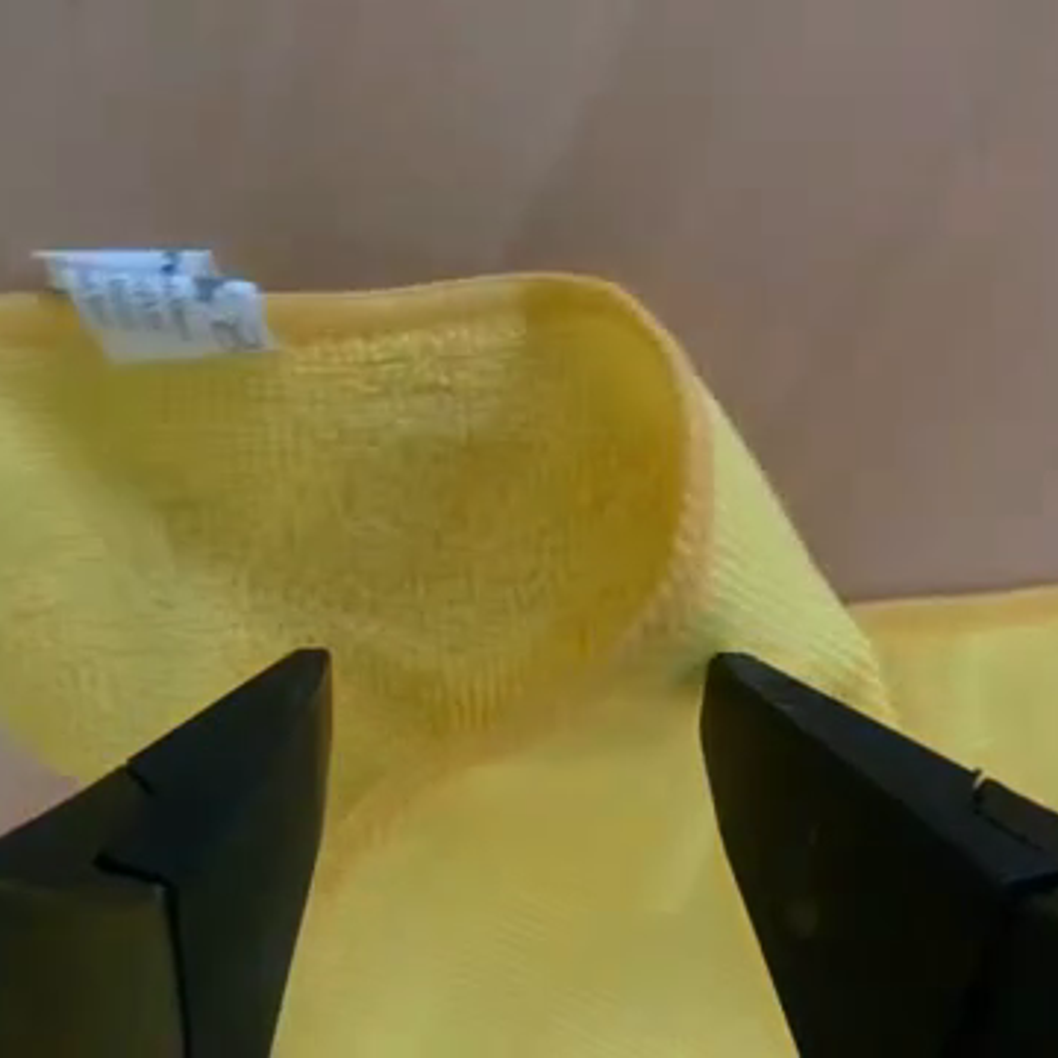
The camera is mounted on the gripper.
Q: the depth at the small white label at pixel (154,301)?
A: About 4.4 in.
Q: the small white label at pixel (154,301), width
A: About 0.5 in.
Q: The small white label at pixel (154,301) — how long is it?
A: About 0.9 in.
